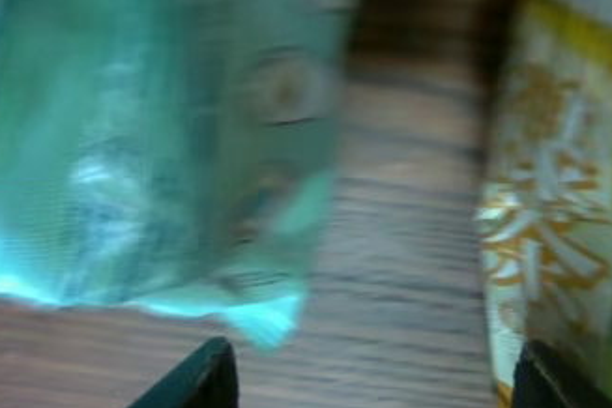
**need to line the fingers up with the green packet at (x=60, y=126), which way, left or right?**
left

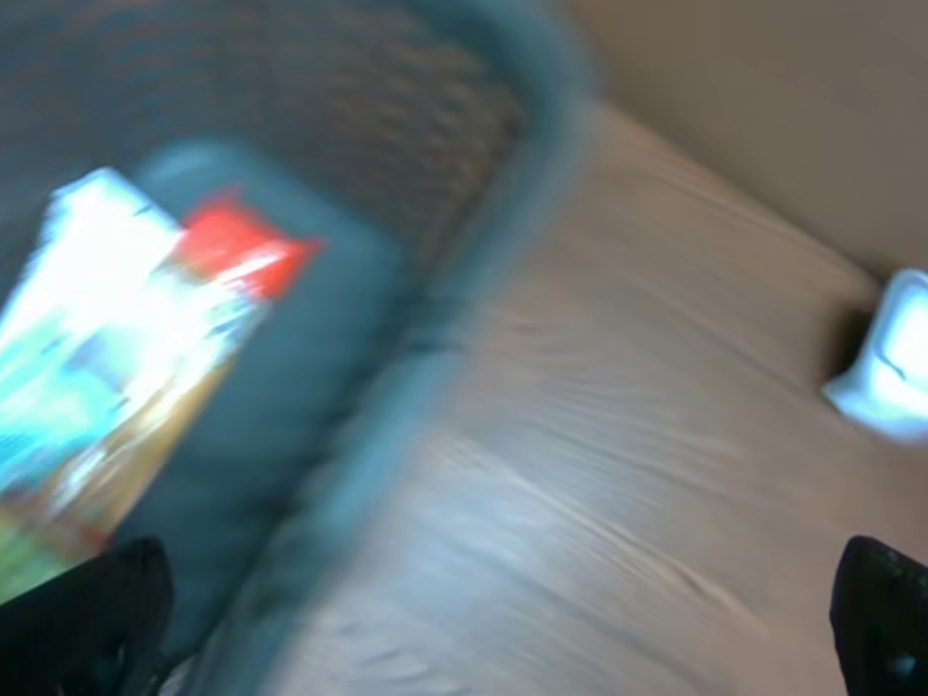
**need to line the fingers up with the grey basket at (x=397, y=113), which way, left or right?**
left

